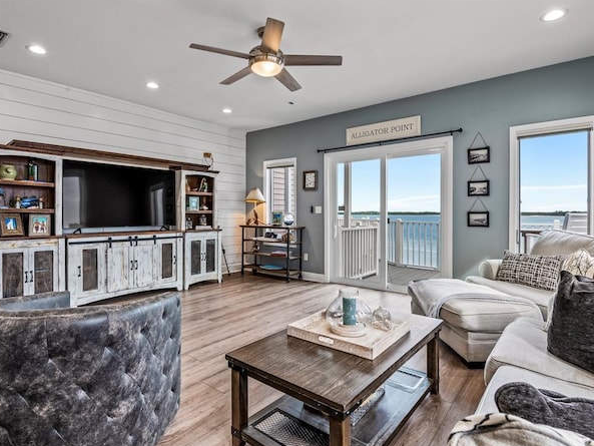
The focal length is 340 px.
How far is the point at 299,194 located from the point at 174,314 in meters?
4.27

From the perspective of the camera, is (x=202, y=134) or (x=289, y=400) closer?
(x=289, y=400)

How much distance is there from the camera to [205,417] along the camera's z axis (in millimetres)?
1864

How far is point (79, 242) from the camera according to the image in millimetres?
3789

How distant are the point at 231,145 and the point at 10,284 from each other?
154 inches

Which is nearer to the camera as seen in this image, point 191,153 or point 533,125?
point 533,125

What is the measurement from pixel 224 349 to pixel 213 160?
3.90m

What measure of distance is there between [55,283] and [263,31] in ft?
11.0

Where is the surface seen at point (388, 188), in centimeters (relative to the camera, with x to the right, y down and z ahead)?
(131, -49, 486)

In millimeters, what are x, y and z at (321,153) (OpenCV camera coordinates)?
(387, -1127, 5445)

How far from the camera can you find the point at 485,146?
3.99 metres

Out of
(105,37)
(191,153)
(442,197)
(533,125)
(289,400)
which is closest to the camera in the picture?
(289,400)

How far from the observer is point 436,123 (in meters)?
4.33

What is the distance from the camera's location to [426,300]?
2844 millimetres

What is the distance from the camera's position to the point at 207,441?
1.67 m

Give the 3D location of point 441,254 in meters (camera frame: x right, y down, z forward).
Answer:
(1.86, 0.40, 4.37)

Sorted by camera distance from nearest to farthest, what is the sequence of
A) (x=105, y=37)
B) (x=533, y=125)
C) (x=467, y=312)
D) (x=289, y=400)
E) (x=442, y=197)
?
(x=289, y=400), (x=467, y=312), (x=105, y=37), (x=533, y=125), (x=442, y=197)

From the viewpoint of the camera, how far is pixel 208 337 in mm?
3006

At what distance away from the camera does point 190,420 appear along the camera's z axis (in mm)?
1835

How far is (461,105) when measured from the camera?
163 inches

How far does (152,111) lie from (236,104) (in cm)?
133

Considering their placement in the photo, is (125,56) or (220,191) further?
(220,191)

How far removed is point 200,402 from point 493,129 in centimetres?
406
